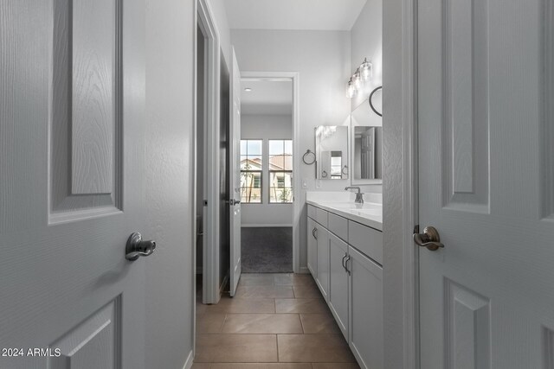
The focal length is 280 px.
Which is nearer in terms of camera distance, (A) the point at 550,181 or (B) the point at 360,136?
(A) the point at 550,181

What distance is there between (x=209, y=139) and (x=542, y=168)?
7.06 feet

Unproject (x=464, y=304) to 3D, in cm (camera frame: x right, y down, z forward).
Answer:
(44, 28, 65)

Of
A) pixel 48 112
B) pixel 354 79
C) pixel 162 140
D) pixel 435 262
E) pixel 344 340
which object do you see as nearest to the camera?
pixel 48 112

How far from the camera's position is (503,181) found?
546mm

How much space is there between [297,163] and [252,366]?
215cm

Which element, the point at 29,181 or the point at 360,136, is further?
the point at 360,136

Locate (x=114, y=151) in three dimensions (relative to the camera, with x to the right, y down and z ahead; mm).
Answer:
(-349, -71, 596)

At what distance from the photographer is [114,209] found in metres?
0.59

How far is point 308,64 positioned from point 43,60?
3.20 metres

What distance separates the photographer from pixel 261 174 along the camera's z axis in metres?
7.30

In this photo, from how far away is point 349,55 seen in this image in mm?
3266

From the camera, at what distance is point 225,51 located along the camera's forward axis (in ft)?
9.32

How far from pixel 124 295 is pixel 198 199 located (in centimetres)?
257

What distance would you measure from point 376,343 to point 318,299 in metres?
1.24

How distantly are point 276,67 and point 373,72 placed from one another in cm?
117

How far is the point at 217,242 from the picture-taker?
2377 mm

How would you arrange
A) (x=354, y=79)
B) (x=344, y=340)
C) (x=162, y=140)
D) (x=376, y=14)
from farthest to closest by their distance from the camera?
(x=354, y=79), (x=376, y=14), (x=344, y=340), (x=162, y=140)

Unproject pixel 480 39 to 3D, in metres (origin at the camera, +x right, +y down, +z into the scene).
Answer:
(0.44, -0.32, 0.60)

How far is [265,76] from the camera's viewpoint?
3.25 metres

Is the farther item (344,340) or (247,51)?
(247,51)

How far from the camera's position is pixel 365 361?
138cm

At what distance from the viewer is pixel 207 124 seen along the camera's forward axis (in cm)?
238
